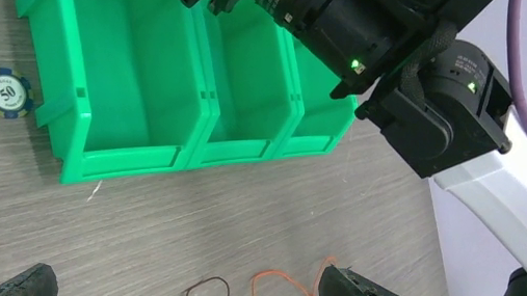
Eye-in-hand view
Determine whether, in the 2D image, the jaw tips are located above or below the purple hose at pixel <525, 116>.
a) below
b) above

a

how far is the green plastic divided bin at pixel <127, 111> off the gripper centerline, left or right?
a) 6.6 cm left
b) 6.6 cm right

a

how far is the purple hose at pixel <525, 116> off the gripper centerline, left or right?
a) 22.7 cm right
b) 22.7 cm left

a

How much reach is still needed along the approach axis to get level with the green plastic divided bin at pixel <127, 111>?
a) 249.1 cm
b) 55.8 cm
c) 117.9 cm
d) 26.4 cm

d

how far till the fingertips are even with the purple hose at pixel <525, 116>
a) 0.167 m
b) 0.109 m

a

